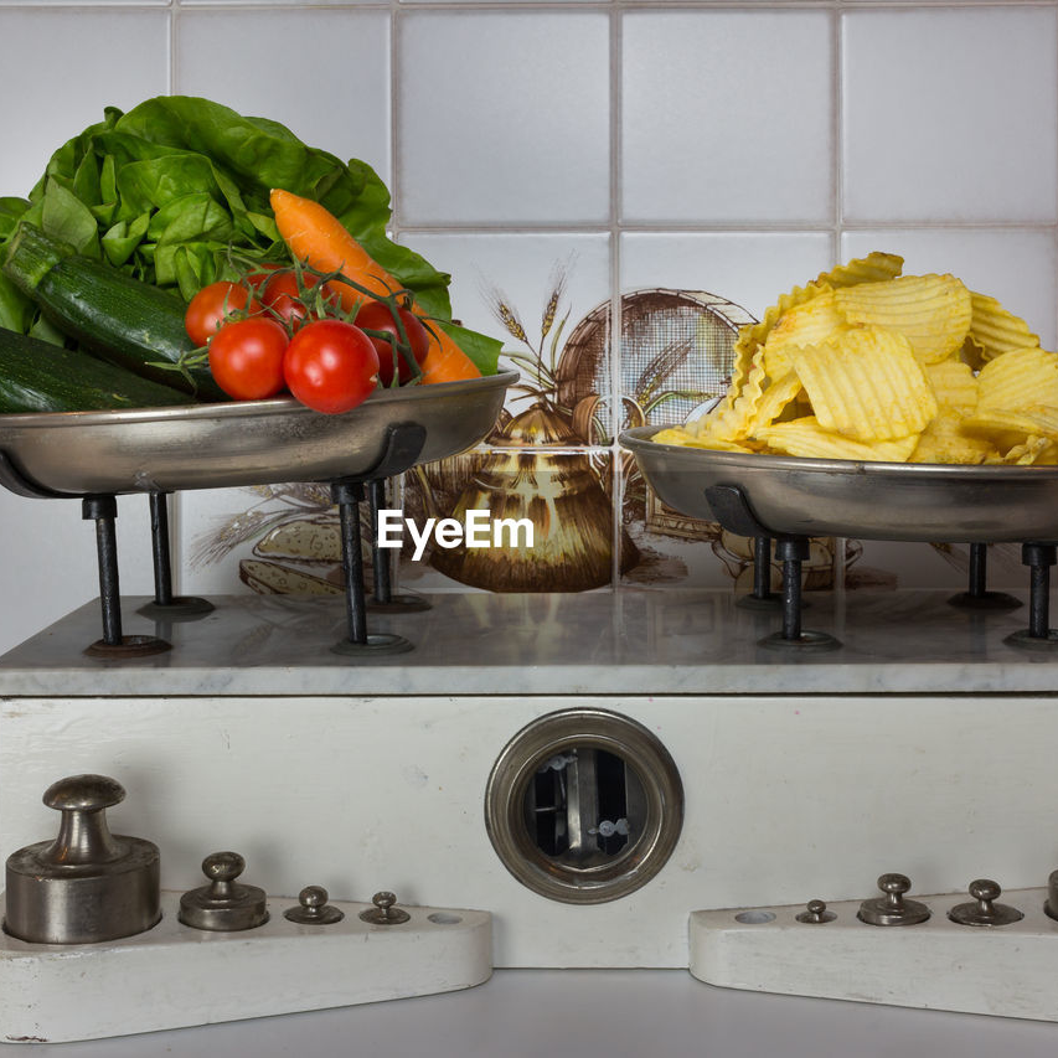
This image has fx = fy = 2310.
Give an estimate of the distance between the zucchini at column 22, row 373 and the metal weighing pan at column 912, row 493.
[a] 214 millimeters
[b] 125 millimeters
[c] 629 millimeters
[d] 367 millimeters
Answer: [d] 367 millimeters
